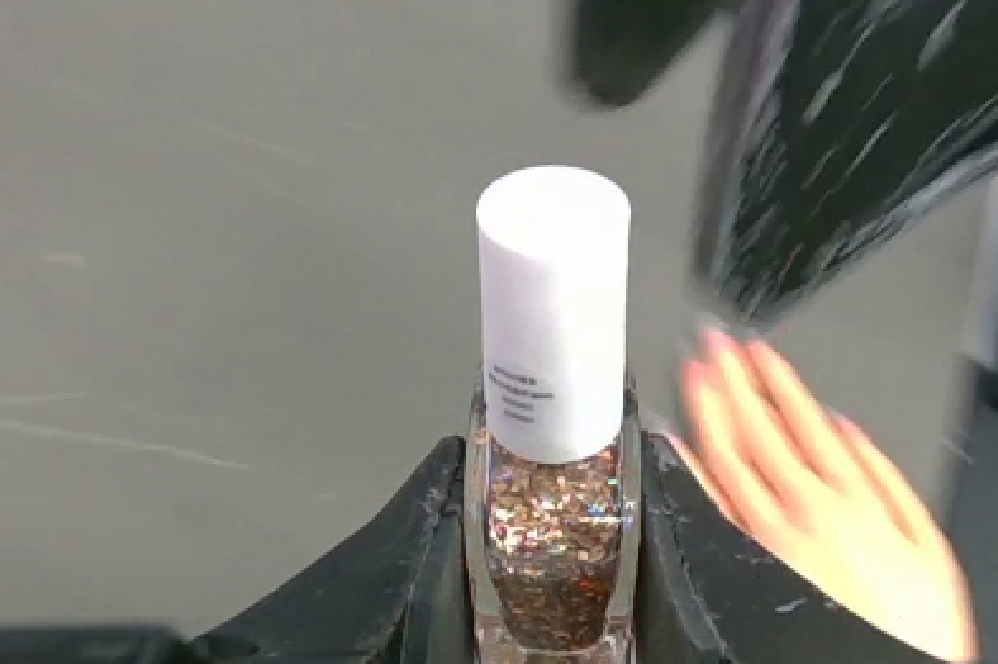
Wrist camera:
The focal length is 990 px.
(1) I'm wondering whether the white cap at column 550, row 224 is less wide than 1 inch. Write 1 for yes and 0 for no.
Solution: 1
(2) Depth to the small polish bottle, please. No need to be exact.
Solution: About 4 inches
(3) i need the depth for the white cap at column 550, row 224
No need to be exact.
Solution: About 4 inches
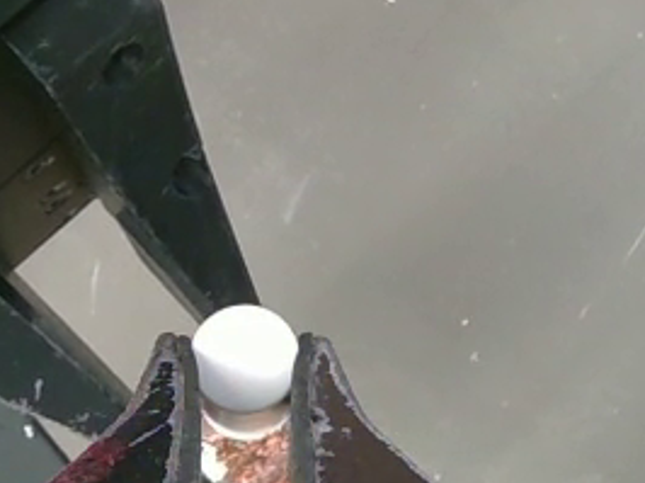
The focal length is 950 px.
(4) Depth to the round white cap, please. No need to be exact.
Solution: About 5 inches
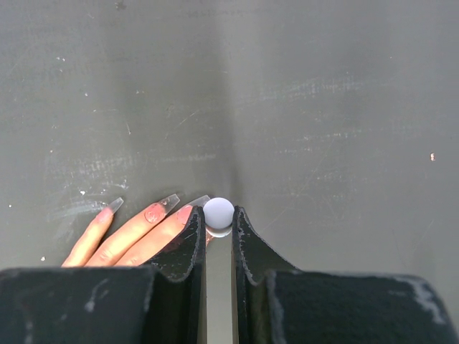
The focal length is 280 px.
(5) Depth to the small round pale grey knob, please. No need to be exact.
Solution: About 5 inches
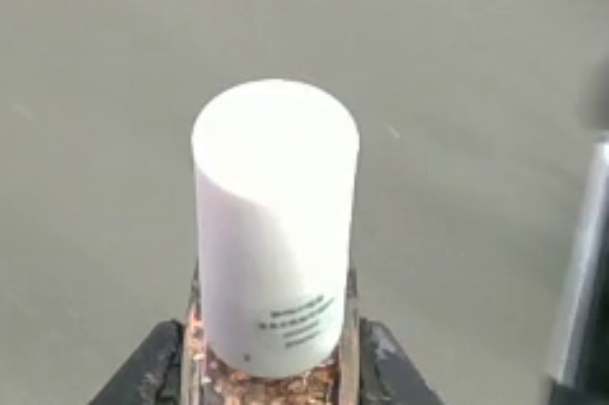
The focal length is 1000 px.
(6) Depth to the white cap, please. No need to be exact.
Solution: About 4 inches
